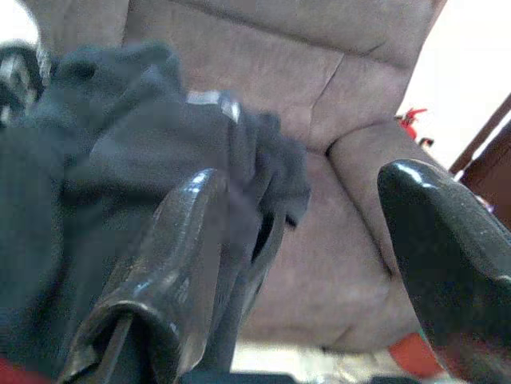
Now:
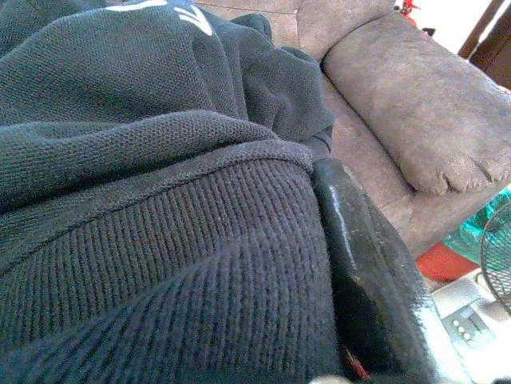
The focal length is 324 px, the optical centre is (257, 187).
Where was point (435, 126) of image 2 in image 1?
hidden
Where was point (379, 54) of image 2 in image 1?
[376, 152]
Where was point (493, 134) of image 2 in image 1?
hidden
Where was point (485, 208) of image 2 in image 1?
hidden
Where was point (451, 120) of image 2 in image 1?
hidden
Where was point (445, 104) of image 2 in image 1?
hidden
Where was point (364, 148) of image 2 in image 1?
[351, 227]
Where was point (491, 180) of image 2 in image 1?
hidden
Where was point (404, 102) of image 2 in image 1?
hidden
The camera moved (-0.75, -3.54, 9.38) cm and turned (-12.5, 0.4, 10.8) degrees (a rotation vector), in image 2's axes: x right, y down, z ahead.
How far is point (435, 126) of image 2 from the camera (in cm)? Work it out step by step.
In image 1: hidden, so can't triangulate
Depth by eye ≈ 63.7 cm
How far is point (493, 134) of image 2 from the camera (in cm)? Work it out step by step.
In image 1: hidden, so can't triangulate
Depth by eye ≈ 60.4 cm
